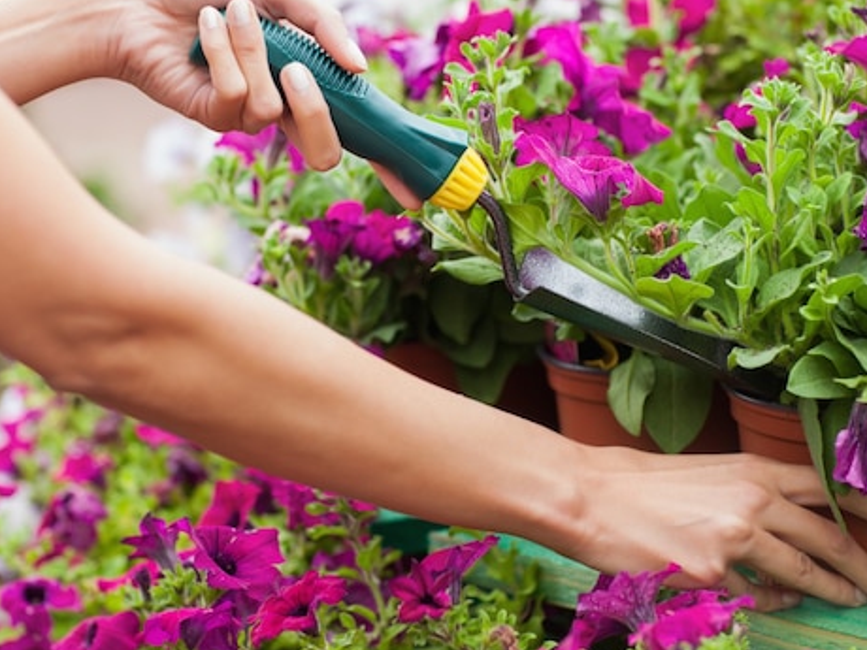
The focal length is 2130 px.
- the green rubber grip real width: 0.029 meters
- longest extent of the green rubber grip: 0.149 meters
